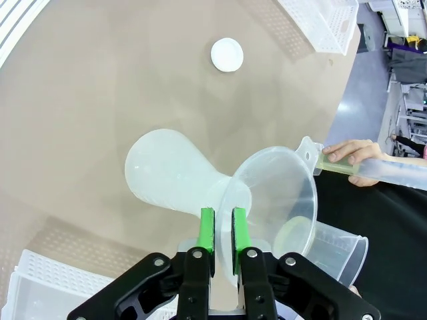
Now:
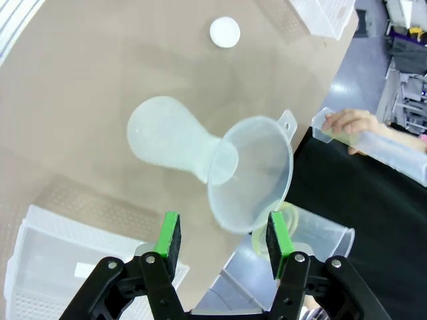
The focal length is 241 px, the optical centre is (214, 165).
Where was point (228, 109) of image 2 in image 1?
[235, 138]
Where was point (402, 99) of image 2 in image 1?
[405, 111]
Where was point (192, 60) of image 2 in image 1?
[193, 87]
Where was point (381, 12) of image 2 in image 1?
[377, 24]
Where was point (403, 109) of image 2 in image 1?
[407, 120]
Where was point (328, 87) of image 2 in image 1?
[337, 107]
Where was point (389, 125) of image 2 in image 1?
[395, 139]
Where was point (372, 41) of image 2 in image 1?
[372, 55]
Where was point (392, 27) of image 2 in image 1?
[389, 38]
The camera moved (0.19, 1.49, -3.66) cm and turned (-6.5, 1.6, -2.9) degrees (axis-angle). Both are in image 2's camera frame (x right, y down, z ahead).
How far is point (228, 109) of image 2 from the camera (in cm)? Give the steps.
Same point in image 1: (235, 138)
Lens distortion: small
Without the rotation = (235, 138) rotated by (6.5, -1.6, 2.9) degrees = (231, 111)
Disparity in x = 231 − 228 = 3 px, too small to triangulate
Depth ≈ 42.6 cm
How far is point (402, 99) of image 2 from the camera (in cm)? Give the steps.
Same point in image 1: (405, 111)
Lens distortion: too large to triangulate
Depth ≈ 394.5 cm
